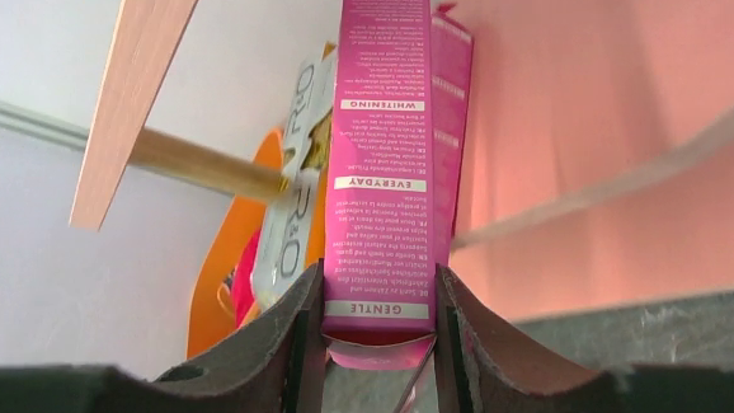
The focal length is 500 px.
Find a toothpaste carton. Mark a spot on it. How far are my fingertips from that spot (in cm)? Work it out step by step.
Where the fingertips would meet: pixel (381, 277), depth ≈ 14.9 cm
Toothpaste carton: pixel (380, 210), depth ≈ 14.8 cm
Forward = object depth - fingertip depth = 14.8 - 14.9 = -0.1 cm
Right of the fingertips ≈ 0.0 cm
Down from the fingertips ≈ -2.0 cm
Total distance = √(forward² + right² + down²) = √((-0.1)² + 0.0² + (-2.0)²) = 2.0 cm
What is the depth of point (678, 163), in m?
0.17
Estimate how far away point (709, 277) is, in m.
0.30
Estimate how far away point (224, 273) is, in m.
0.87
